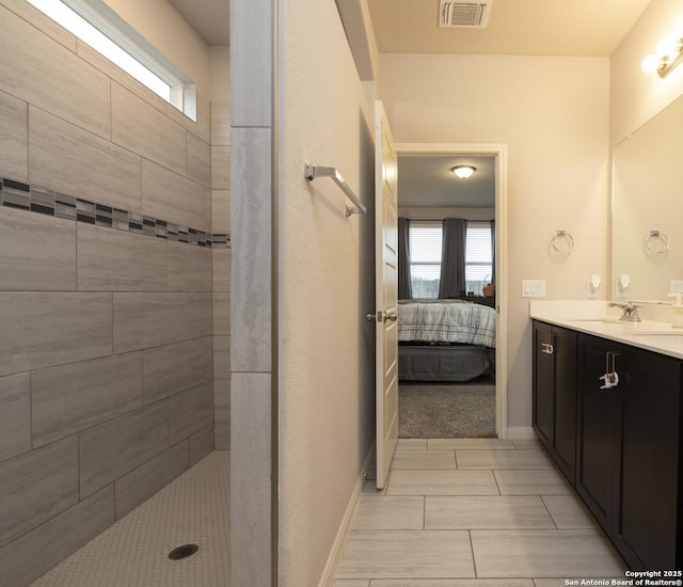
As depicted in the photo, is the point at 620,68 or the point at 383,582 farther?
the point at 620,68

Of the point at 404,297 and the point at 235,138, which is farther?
the point at 404,297

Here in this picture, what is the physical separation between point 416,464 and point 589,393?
3.60 feet

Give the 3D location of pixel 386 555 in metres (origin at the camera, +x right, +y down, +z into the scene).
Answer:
(0.17, 1.01, 1.65)

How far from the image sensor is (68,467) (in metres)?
1.66

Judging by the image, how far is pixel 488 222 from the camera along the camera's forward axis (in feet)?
26.5

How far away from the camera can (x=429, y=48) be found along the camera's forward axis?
9.54 ft

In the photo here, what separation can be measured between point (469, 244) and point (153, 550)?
24.3 feet

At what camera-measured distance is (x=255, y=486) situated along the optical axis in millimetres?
992

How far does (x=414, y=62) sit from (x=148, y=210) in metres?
2.07

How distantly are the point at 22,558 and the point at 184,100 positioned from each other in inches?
91.9

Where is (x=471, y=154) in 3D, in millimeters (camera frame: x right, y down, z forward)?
(887, -953, 2941)

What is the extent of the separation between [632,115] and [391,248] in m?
1.71

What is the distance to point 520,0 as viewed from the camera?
2.38 meters

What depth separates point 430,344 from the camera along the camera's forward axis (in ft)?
15.3

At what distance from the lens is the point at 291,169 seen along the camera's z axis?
3.51 feet

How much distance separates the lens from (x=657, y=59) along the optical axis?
2.30m

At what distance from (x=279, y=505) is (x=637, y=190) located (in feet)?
8.86

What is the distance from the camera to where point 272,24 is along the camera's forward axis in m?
0.97

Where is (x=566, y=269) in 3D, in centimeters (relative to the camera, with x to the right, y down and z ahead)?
(154, -16, 295)

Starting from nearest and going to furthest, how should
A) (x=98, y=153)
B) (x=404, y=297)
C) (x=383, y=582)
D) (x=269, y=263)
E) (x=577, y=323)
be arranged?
(x=269, y=263)
(x=383, y=582)
(x=98, y=153)
(x=577, y=323)
(x=404, y=297)

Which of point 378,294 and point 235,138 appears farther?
point 378,294

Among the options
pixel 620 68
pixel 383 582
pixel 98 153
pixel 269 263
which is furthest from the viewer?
pixel 620 68
